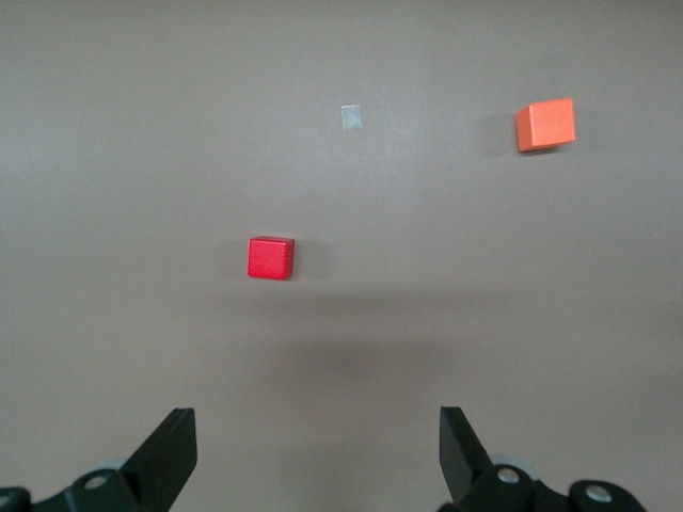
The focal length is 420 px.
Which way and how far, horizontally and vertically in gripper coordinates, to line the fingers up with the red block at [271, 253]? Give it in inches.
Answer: 3.2 in to the left and 1.6 in up
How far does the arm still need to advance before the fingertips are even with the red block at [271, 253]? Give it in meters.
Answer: Around 0.351 m
